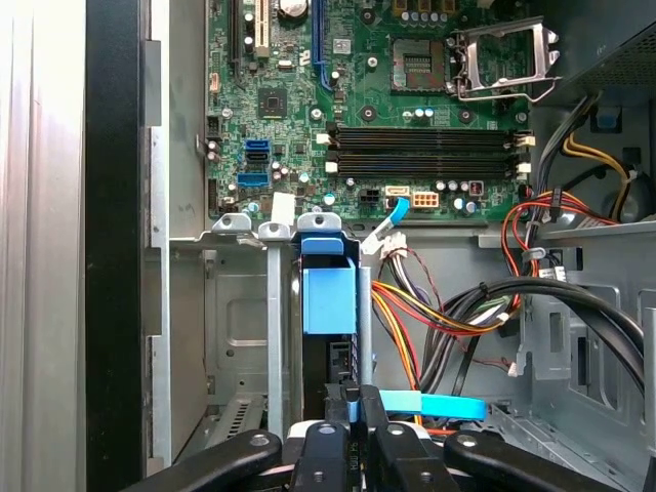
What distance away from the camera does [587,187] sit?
324mm

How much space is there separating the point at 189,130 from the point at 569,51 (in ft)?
0.87

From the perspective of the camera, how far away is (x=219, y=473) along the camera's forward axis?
0.09 metres

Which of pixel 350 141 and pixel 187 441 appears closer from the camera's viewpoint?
pixel 187 441

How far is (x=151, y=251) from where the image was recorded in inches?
5.81

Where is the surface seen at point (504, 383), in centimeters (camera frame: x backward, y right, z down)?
(-32.5, 14.3, 10.7)

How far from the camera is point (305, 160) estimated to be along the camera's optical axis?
0.30 metres

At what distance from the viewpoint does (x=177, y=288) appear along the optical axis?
24.6 cm

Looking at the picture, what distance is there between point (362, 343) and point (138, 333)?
8.8 cm

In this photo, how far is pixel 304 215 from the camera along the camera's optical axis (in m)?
0.16

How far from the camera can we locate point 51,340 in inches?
12.16

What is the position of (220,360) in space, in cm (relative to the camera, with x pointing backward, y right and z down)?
(-31.1, -8.2, 8.4)

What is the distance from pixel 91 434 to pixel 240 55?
0.878 feet

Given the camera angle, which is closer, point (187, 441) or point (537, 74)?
point (187, 441)

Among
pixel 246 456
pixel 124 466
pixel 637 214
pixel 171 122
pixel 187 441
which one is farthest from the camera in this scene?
pixel 637 214

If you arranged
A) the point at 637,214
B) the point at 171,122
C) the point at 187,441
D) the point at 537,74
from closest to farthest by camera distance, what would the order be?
the point at 171,122
the point at 187,441
the point at 537,74
the point at 637,214

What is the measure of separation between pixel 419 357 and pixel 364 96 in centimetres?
20.5

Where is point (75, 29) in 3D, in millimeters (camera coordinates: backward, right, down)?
(-312, -197, -173)

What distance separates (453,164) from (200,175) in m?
0.19

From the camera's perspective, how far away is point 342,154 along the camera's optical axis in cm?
30.2

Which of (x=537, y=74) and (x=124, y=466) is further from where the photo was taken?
(x=537, y=74)

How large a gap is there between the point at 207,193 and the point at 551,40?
0.28 meters

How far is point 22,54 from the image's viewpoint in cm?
31.0
